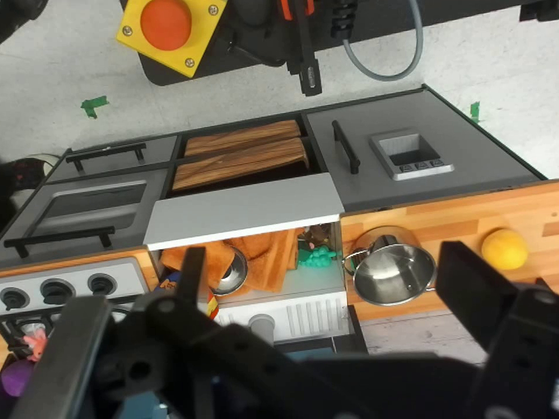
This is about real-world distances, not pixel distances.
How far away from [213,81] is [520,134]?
0.927 metres

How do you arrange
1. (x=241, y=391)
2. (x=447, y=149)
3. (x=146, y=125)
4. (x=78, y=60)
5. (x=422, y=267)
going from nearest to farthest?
1. (x=241, y=391)
2. (x=422, y=267)
3. (x=447, y=149)
4. (x=78, y=60)
5. (x=146, y=125)

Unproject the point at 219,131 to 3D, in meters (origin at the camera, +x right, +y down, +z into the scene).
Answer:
(-0.173, -0.226, 1.226)

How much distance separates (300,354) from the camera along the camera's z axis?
0.854m

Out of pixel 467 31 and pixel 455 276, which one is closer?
pixel 455 276

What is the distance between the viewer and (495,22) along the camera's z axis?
1.152 meters

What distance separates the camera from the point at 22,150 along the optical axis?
1.223 m

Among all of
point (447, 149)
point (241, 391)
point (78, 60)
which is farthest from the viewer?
point (78, 60)

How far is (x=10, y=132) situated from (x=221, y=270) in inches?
33.33

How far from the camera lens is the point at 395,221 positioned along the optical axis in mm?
731

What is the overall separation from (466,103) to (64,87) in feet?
3.715

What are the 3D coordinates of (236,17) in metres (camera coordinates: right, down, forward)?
(-0.042, -0.187, 0.413)

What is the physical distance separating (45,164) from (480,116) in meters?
1.277

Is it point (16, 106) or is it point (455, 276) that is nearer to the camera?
point (455, 276)

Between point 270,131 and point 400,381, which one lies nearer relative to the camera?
point 400,381

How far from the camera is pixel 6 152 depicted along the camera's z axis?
1221mm

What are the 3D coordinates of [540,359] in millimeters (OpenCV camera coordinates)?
(52, 30, 89)

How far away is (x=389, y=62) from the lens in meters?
1.182

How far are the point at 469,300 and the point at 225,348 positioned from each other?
0.092m

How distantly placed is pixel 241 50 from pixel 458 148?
2.028 ft

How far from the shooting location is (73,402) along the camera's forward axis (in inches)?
3.09

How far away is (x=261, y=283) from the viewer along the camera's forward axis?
81.6 cm

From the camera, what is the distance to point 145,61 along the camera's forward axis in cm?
43.7
